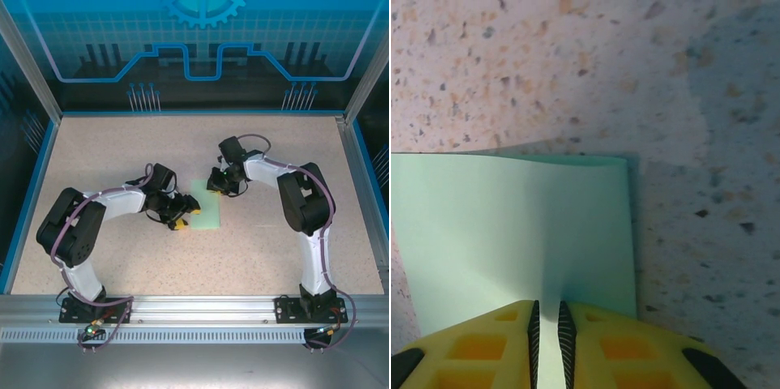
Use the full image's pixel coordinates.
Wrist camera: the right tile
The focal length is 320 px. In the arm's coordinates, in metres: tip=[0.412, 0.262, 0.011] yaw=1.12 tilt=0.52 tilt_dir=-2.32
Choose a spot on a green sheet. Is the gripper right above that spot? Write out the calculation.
Green sheet: pixel (505, 227)
Where the gripper would land: (554, 312)
Gap right in the picture ~ -0.016 m
Gap up in the picture ~ 0.024 m
Picture right, in the arm's axes = (cos(yaw), sin(yaw)) = (cos(1.12), sin(1.12)) = (0.436, 0.900)
Picture up, in the arm's axes = (-sin(yaw), cos(yaw)) = (-0.900, 0.436)
Move = gap right * picture right + gap up * picture up = -0.016 * (0.436, 0.900) + 0.024 * (-0.900, 0.436) = (-0.029, -0.004) m
Target = tip + move = (0.412, 0.262) + (-0.029, -0.004) = (0.383, 0.258) m
Distance to move = sqrt((-0.029)**2 + (-0.004)**2) = 0.029 m
Lined up (within 0.02 m)? 0.029 >= 0.02, so no
